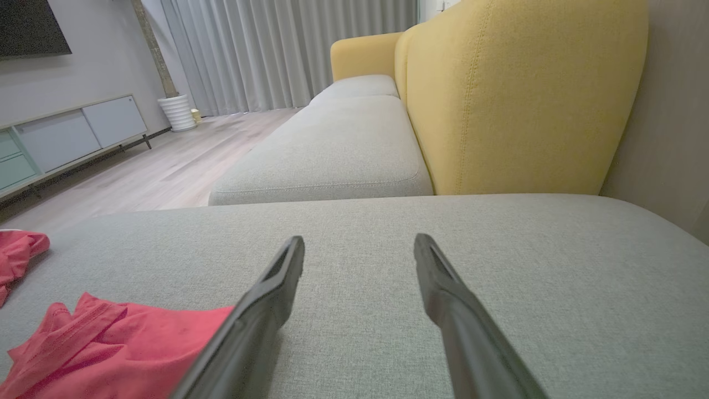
Comparing pixel x=435, y=182 and pixel x=636, y=76, the smaller distance from the camera belongs to pixel x=636, y=76.
The distance between the camera and pixel x=66, y=93 comes out to 213.2 centimeters.
Of pixel x=63, y=385 and pixel x=350, y=266, the one with the larger depth is pixel x=350, y=266.
